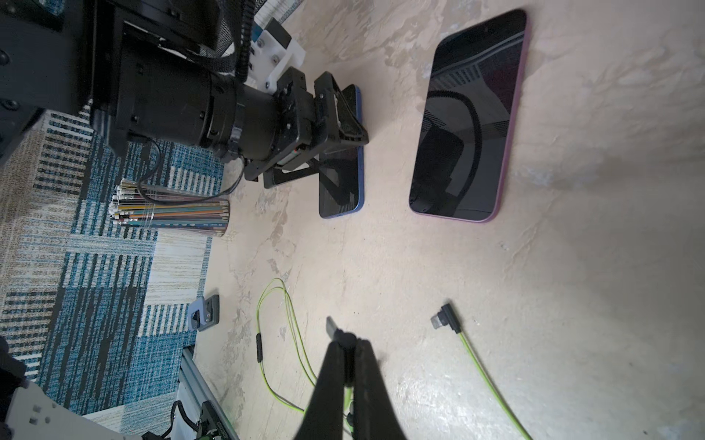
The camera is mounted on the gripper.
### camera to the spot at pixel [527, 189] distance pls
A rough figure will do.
17 cm

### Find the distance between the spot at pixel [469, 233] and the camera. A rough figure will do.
19 cm

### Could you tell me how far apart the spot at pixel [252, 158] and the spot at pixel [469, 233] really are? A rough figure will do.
19 cm

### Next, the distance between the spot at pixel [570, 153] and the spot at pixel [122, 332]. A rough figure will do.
84 cm

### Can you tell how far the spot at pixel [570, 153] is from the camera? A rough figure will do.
16 cm

